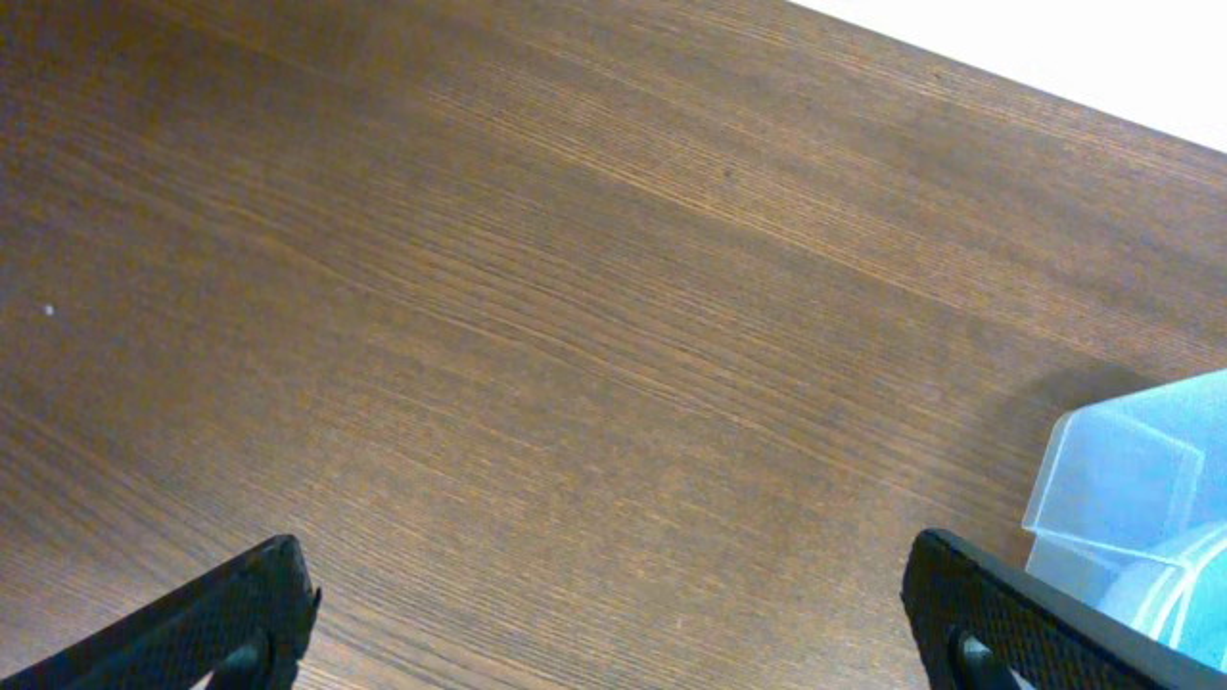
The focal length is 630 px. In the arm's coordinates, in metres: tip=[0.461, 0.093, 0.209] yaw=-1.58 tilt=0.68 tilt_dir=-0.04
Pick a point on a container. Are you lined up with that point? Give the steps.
Container: pixel (1126, 508)
Going straight down, the gripper lands at: (602, 514)
Error right in the picture ≈ 0.259 m
Error up in the picture ≈ 0.004 m
Picture right, in the arm's axes = (cos(yaw), sin(yaw)) = (cos(-1.58), sin(-1.58)) = (-0.009, -1.000)
Picture up, in the arm's axes = (-sin(yaw), cos(yaw)) = (1.000, -0.009)
Move = error right × picture right + error up × picture up = 0.259 × (-0.009, -1.000) + 0.004 × (1.000, -0.009) = (0.002, -0.259) m
Goal = tip + move = (0.461, 0.093) + (0.002, -0.259) = (0.463, -0.166) m
Length of the move = √(0.002² + (-0.259)²) = 0.259 m
Lined up (within 0.02 m)? 0.259 ≥ 0.02, so no
